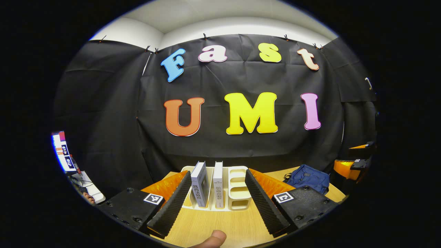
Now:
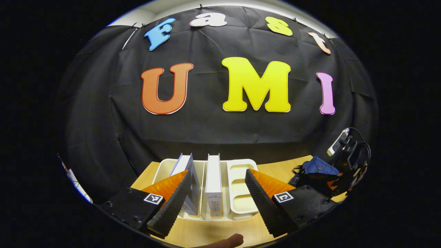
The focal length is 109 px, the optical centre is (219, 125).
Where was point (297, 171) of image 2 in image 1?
[288, 177]
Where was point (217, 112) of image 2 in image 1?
[222, 135]
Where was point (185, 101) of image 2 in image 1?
[199, 127]
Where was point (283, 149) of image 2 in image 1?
[275, 161]
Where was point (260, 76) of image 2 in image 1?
[252, 107]
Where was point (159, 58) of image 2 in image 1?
[177, 90]
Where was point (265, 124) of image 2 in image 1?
[258, 142]
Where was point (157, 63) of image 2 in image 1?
[176, 94]
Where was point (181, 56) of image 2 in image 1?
[195, 91]
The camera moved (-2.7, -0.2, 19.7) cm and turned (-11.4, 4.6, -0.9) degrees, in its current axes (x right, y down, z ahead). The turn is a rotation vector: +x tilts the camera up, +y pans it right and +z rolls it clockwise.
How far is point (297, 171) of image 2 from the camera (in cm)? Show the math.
In image 1: (288, 177)
Lens distortion: too large to triangulate
Estimated depth: about 45.6 cm
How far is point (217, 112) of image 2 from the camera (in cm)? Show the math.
In image 1: (222, 135)
Lens distortion: small
With the camera's turn undone = (222, 135) rotated by (11.4, -4.6, 0.9) degrees = (213, 113)
Shift in x = 213 - 217 = -4 px, too small to triangulate
Estimated depth: about 46.4 cm
